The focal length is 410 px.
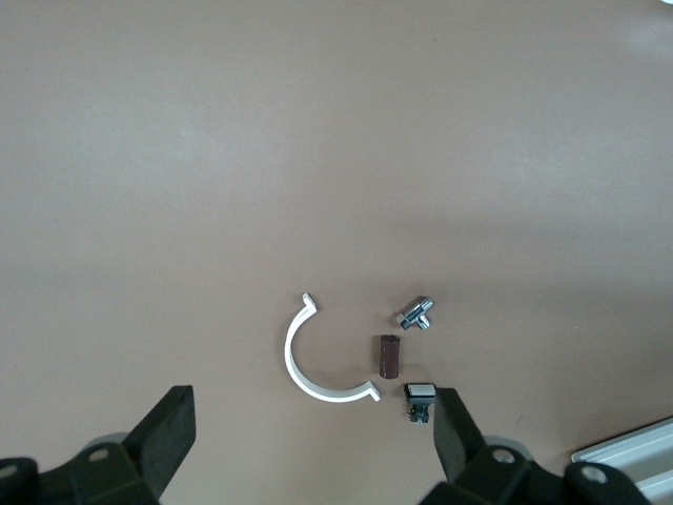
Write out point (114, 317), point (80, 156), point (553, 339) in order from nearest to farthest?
point (80, 156) → point (114, 317) → point (553, 339)

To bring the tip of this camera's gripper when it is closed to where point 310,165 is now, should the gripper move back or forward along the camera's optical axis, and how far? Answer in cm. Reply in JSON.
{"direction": "forward", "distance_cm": 41.7}

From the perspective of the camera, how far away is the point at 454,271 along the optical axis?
619mm

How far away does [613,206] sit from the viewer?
2.012 ft

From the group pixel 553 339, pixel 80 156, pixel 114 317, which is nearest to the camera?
pixel 80 156

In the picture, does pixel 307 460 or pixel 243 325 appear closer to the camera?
pixel 243 325

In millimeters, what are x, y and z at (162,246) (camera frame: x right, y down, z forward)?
(-258, -15, 592)

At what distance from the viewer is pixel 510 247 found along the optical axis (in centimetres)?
61.7

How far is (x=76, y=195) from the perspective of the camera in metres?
0.57

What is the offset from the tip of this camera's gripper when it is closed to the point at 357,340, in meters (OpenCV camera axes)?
(0.037, 0.066, 0.466)

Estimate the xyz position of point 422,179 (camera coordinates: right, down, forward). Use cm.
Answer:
(12.0, -11.3, 59.2)

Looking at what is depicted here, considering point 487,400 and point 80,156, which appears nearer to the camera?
point 80,156

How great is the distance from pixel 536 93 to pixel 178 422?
627mm

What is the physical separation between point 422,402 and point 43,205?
24.64 inches

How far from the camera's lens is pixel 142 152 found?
1.861 feet

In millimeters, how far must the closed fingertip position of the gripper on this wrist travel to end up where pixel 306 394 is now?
504

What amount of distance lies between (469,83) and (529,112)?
0.320ft

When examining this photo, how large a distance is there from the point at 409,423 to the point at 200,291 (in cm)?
39.2

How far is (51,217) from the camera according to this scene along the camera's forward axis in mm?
577

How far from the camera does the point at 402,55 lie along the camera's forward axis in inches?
22.08

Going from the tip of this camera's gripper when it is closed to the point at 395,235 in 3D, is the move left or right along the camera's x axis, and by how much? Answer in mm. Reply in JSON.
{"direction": "right", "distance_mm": 93}

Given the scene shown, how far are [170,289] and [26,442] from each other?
342 millimetres

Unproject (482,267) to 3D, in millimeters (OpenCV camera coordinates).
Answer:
(217, 16, 620)

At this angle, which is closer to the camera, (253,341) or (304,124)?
(304,124)

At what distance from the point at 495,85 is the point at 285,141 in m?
0.31

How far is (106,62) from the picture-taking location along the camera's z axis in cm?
54.5

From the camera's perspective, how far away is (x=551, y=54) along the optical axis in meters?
0.57
